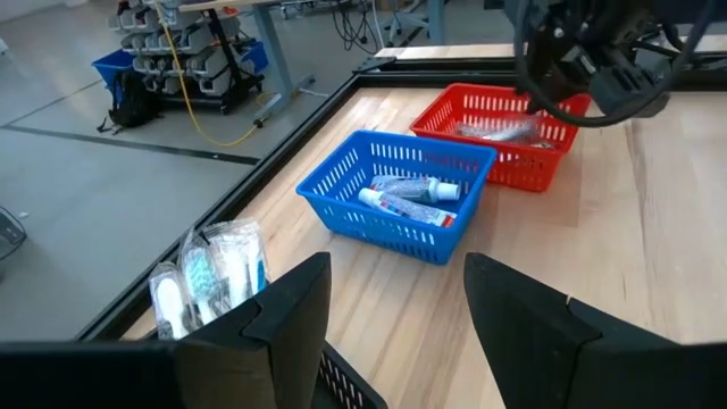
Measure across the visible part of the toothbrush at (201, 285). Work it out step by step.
True size ≈ 1.9 cm
Edges: (190, 290), (217, 280)
Apparent size = √((217 − 190)² + (290 − 280)²) = 29 px
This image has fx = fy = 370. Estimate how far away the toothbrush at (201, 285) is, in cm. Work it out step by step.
Depth = focal length × true size / apparent size = 370 × 1.9 / 29 = 24.2 cm
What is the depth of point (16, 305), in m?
1.69
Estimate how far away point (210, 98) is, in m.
2.92
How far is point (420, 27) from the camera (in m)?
3.57
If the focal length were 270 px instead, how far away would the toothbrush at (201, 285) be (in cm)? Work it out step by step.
Depth = focal length × true size / apparent size = 270 × 1.9 / 29 = 17.7 cm
